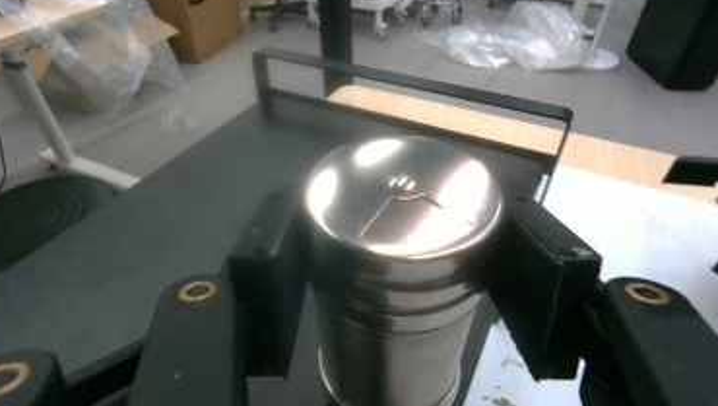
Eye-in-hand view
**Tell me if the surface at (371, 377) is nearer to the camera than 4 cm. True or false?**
False.

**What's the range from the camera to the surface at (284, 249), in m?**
0.074 m or so.

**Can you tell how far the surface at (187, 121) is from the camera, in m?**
It's roughly 1.734 m from the lens.

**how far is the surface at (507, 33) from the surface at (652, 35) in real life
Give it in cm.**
About 70.2 cm apart.

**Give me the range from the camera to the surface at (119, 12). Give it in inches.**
Around 46.7 in.

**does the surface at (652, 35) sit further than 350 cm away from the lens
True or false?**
False.

